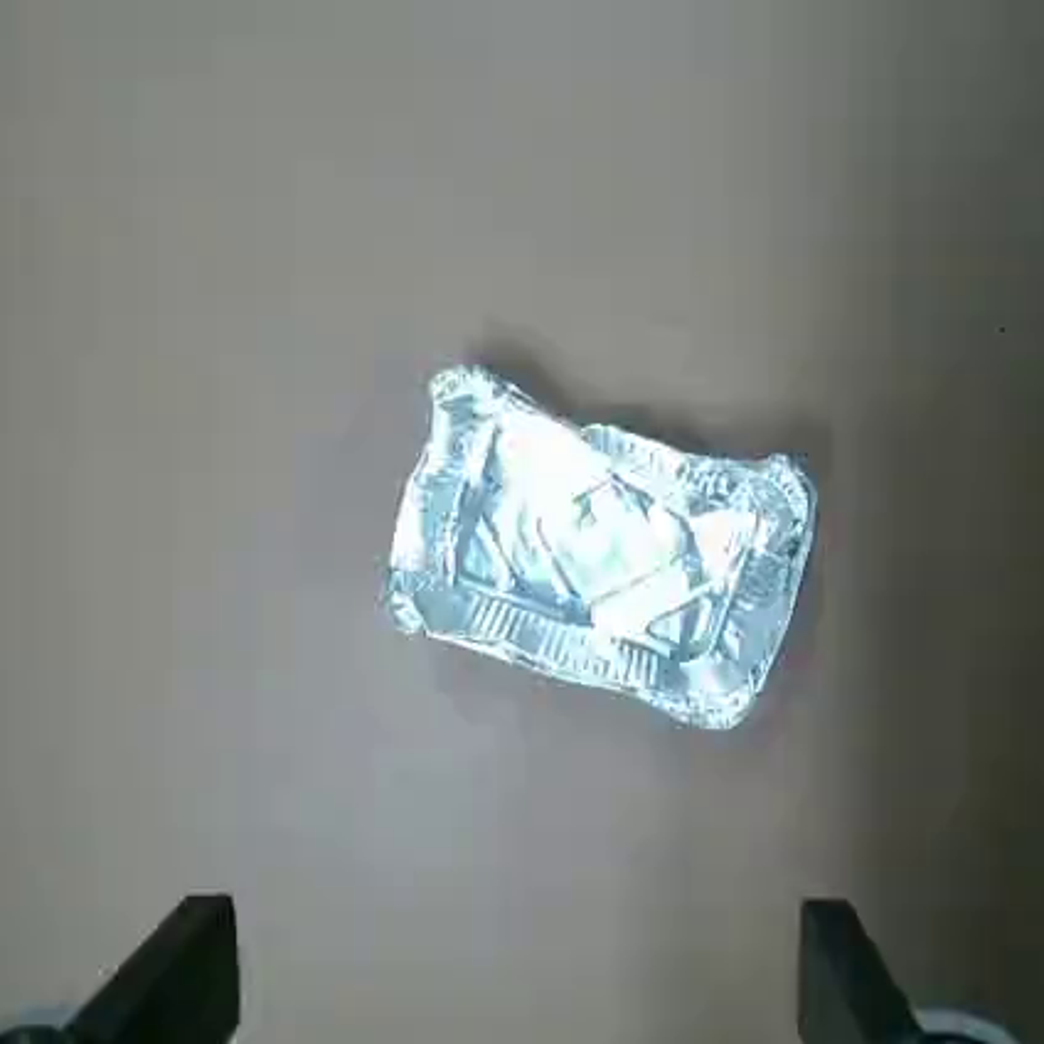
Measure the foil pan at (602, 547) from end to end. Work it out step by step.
Physical size ≈ 23.4 cm
Opposite edges: (402, 492), (795, 607)
Size in pixels = √((795 - 402)² + (607 - 492)²) = 409 px
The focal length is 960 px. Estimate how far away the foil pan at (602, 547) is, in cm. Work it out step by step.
Distance = focal length · physical size / size in pixels = 960 · 23.4 / 409 = 54.9 cm
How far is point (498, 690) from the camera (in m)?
0.598
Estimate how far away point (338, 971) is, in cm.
63.6
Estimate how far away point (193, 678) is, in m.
0.613
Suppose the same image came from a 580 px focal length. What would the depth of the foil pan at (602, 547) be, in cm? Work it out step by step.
Distance = focal length · physical size / size in pixels = 580 · 23.4 / 409 = 33.2 cm
